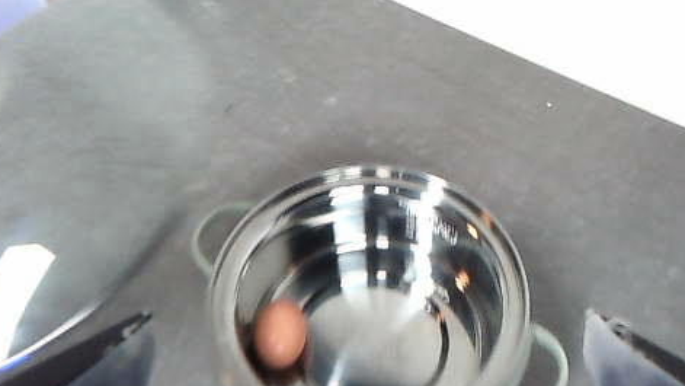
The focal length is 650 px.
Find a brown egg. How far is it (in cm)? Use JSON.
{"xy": [282, 331], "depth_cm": 50.8}
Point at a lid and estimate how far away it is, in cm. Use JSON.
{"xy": [55, 147], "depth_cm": 73.3}
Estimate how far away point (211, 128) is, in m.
0.75
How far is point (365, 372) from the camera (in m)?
0.55
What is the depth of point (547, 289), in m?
0.63
